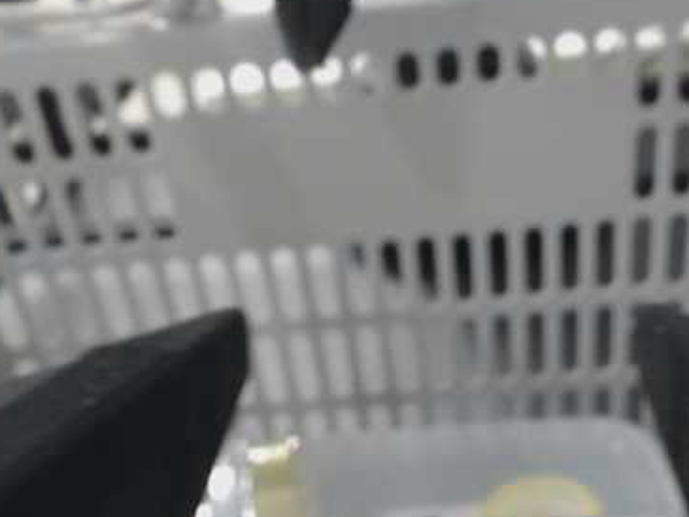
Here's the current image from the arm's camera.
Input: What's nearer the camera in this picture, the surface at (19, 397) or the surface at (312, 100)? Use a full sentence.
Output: Between the surface at (19, 397) and the surface at (312, 100), the one more in the foreground is the surface at (19, 397).
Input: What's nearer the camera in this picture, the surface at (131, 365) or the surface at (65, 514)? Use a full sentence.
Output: Between the surface at (131, 365) and the surface at (65, 514), the one more in the foreground is the surface at (65, 514).
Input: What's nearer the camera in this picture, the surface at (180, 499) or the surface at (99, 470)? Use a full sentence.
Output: Between the surface at (180, 499) and the surface at (99, 470), the one more in the foreground is the surface at (99, 470).
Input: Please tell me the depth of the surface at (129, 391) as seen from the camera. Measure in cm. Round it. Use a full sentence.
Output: The estimated depth of the surface at (129, 391) from the camera is 12 cm.
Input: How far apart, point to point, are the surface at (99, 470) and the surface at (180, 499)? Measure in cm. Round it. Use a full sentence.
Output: As the crow flies, the surface at (99, 470) to the surface at (180, 499) is 3 cm.
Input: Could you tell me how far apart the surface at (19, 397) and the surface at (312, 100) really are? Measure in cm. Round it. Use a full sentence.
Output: As the crow flies, the surface at (19, 397) to the surface at (312, 100) is 36 cm.
